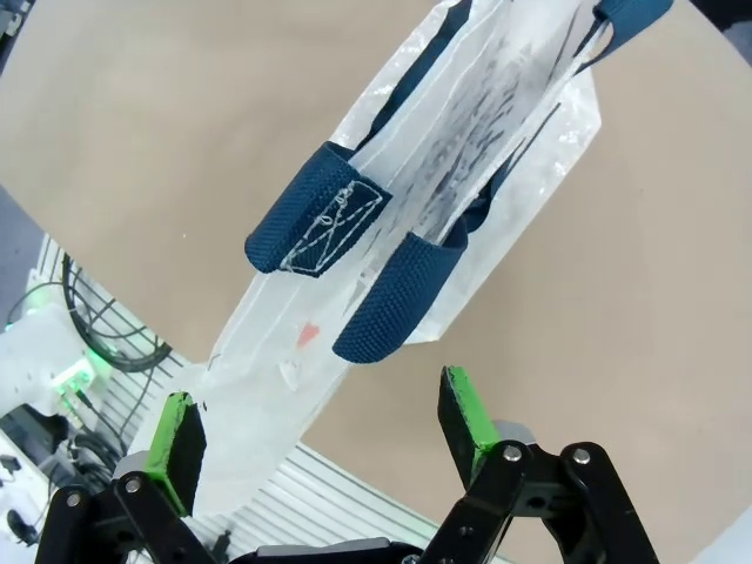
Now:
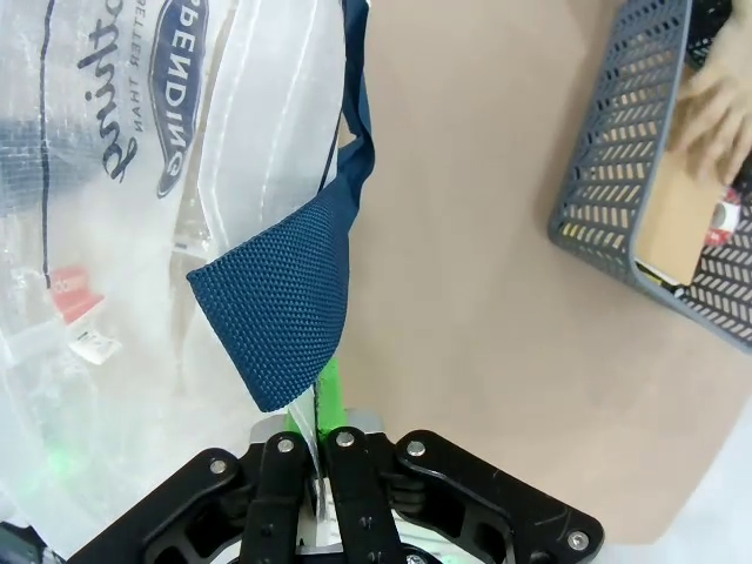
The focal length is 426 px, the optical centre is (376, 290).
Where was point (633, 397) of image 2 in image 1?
[640, 438]
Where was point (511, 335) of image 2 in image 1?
[521, 338]
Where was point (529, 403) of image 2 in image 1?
[527, 412]
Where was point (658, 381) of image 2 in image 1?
[671, 429]
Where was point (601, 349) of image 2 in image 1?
[614, 377]
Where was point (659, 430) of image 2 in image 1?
[661, 482]
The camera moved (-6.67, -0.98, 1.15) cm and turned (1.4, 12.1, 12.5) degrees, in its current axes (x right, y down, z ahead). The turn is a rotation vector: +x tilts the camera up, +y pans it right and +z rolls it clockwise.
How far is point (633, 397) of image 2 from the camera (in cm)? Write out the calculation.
Match in image 1: (640, 438)
Lens distortion: too large to triangulate
Depth by eye ≈ 41.1 cm
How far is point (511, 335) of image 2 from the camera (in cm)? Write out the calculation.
Match in image 1: (521, 338)
Lens distortion: small
With the camera's turn undone = (521, 338) rotated by (-1.4, -12.1, -12.5) degrees = (434, 324)
Disparity in x = 434 - 511 = -77 px
Pixels from centre = 434 - 376 = 58 px
Depth = (focal length · move right - pixels from centre · move ahead) / disparity = (426 · (-6.67) - 58 · 1.15) / (-77) = (-2841.42 - 66.7) / (-77) = -2908.12 / (-77) = 37.8 cm
